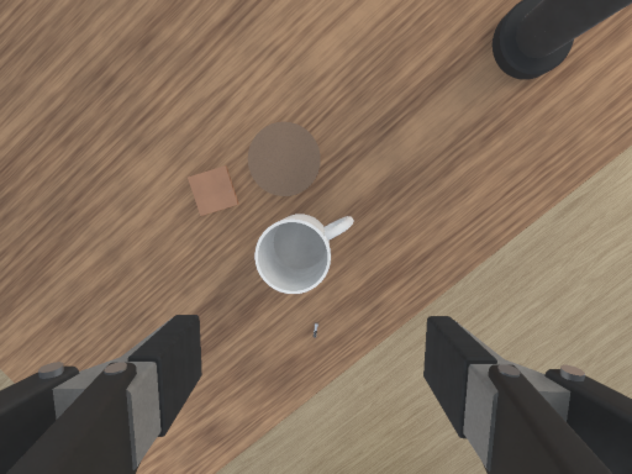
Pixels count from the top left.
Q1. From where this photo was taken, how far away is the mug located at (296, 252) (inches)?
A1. The z-distance from the camera to the mug located at (296, 252) is 17.1in.

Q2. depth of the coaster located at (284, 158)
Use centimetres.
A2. From the viewpoint of this photo, the coaster located at (284, 158) is 41.9cm away.

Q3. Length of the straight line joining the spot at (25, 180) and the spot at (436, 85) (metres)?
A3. Measured in 3D, the distance from the spot at (25, 180) to the spot at (436, 85) is 0.573m.

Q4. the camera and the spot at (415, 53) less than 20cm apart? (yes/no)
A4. no

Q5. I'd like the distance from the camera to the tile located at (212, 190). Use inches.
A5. The distance between the lens and the tile located at (212, 190) is 16.7in.

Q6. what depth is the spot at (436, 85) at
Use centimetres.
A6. The estimated depth of the spot at (436, 85) from the camera is 40.7cm.

